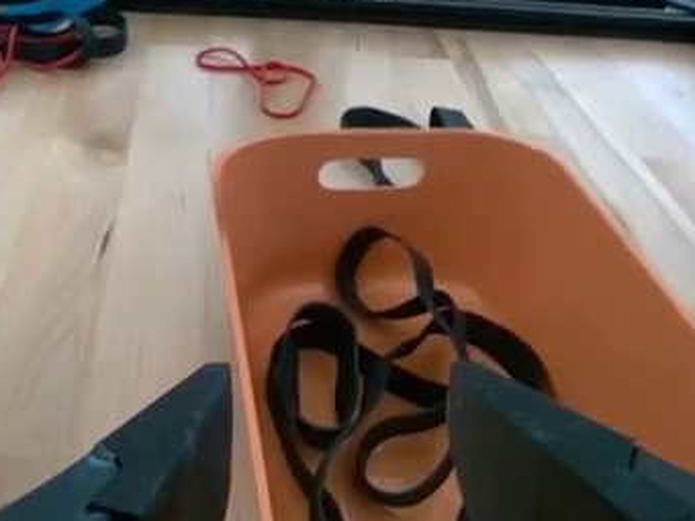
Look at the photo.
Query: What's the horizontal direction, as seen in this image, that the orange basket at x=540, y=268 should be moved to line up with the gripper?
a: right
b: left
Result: b
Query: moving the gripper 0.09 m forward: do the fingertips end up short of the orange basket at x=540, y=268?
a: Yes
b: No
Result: a
